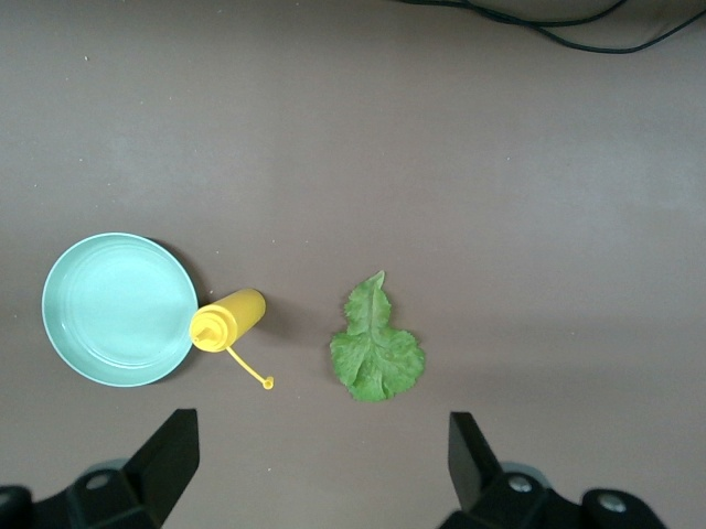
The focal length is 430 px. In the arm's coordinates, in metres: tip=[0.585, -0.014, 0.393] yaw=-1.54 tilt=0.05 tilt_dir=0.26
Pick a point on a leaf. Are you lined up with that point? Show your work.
Leaf: pixel (377, 351)
Spot straight below the gripper: (348, 291)
Offset right in the image ≈ 0.038 m
Offset up in the image ≈ -0.076 m
Image right, in the arm's axes = (cos(yaw), sin(yaw)) = (cos(-1.54), sin(-1.54)) = (0.031, -1.000)
Image up, in the arm's axes = (-sin(yaw), cos(yaw)) = (1.000, 0.031)
Move = offset right · image right + offset up · image up = 0.038 · (0.031, -1.000) + (-0.076) · (1.000, 0.031) = (-0.075, -0.040) m
New position = tip + move = (0.585, -0.014) + (-0.075, -0.040) = (0.510, -0.054) m
Distance to move = √((-0.075)² + (-0.040)²) = 0.085 m
Lined up (within 0.02 m)? 0.085 ≥ 0.02, so no
